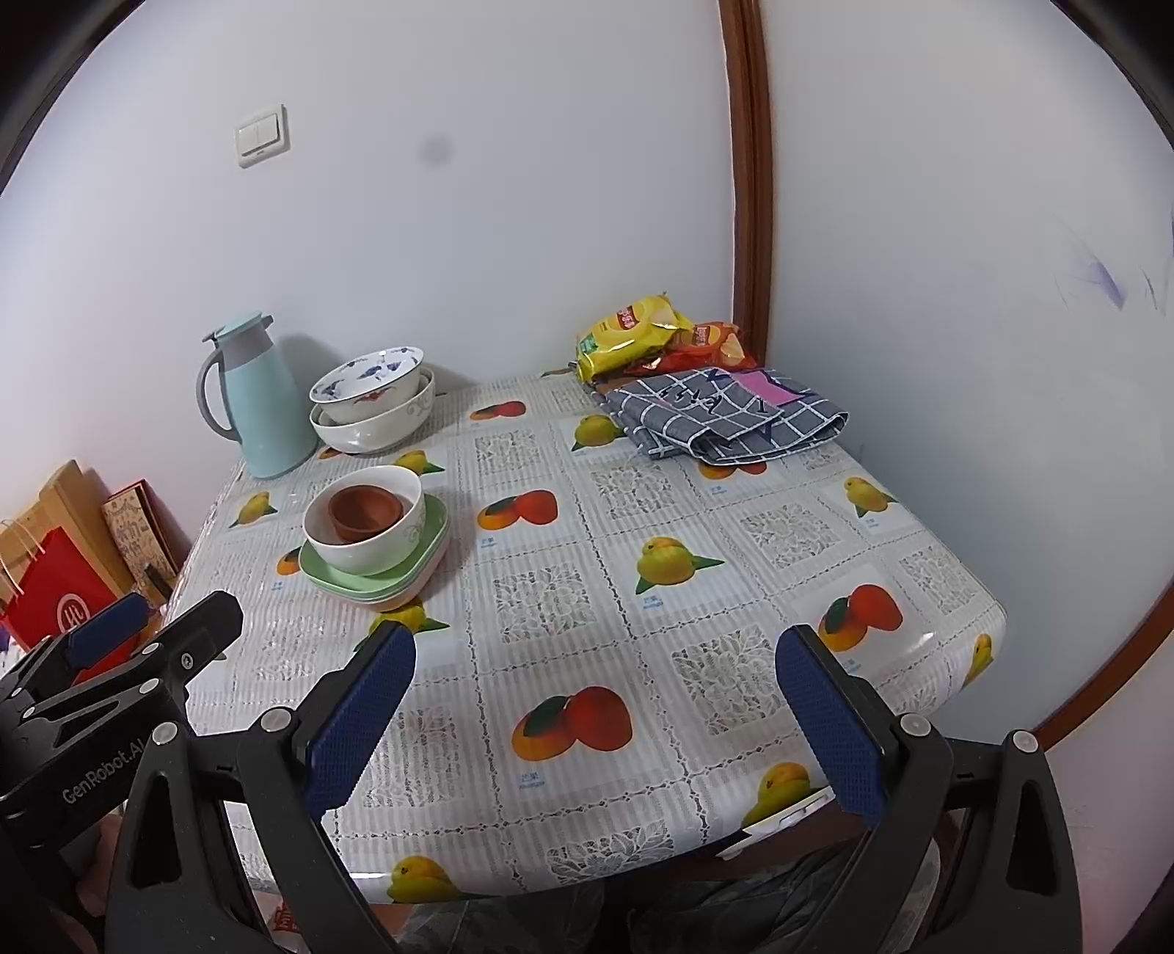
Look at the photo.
Q1. Which way should the green plate seen at x=360, y=591 slide to get closer to the centre of the photo, left or right?
A1. right

Q2. Pushing it away from the image centre, which direction does the green plate seen at x=360, y=591 go: right or left?
A2. left

Q3. Approaching the pale blue jug to sweep it over to the yellow crisp packet seen at x=642, y=329: come at it from the left or right, in camera terms?
A3. left

